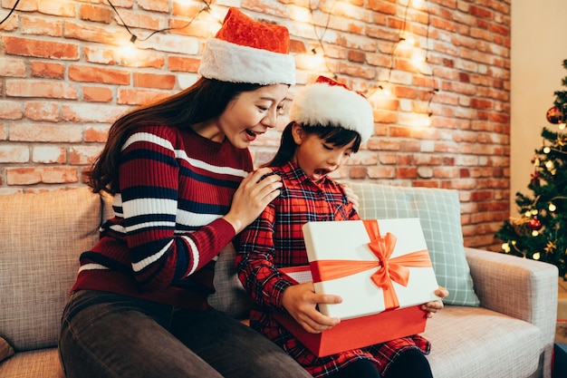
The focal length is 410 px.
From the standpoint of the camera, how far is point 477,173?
120 inches

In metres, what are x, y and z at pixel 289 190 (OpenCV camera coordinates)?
(0.02, 0.01, 1.24)

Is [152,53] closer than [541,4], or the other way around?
[152,53]

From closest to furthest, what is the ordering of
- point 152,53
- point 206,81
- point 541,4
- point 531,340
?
point 206,81, point 531,340, point 152,53, point 541,4

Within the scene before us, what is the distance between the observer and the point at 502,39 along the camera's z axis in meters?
3.14

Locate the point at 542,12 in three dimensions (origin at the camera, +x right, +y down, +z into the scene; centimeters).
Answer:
(185, -126, 296)

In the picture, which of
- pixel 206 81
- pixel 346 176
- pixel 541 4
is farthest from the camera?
pixel 541 4

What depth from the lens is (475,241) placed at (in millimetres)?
2996

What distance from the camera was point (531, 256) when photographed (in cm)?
224

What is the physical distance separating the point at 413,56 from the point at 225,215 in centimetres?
198

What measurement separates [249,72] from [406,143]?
176 centimetres

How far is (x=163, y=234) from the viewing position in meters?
0.95

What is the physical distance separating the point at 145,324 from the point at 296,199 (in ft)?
1.79

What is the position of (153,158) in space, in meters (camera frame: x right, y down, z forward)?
(-0.31, -0.07, 0.98)

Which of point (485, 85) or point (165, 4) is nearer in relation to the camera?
point (165, 4)

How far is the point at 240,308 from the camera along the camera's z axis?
1.46m

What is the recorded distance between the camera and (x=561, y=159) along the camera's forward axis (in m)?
2.32

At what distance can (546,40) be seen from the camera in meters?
2.94

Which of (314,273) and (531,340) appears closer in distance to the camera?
(314,273)

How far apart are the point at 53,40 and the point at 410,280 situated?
1527mm

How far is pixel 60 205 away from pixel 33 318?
341mm

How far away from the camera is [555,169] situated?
2.32 meters

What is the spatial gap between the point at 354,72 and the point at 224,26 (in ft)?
4.48
